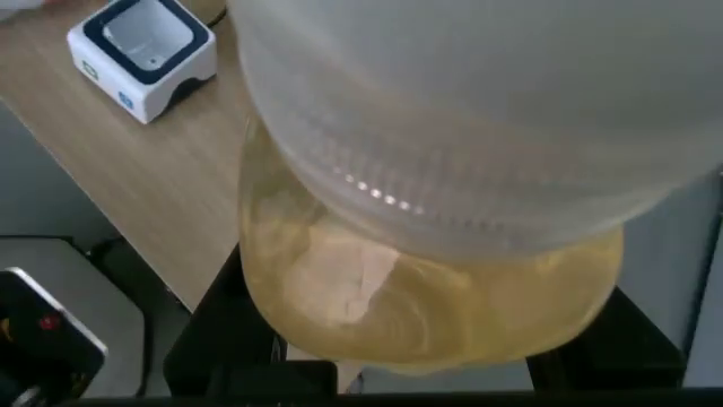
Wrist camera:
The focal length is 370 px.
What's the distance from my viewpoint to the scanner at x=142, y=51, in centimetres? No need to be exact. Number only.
37
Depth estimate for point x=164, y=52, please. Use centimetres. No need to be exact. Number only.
38
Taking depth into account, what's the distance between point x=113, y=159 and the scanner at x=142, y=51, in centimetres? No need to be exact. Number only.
12
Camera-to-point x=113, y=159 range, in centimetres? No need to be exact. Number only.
39
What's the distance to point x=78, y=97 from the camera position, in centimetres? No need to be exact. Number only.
39
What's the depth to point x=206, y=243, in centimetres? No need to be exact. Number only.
40
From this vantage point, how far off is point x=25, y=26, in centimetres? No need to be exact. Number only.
39
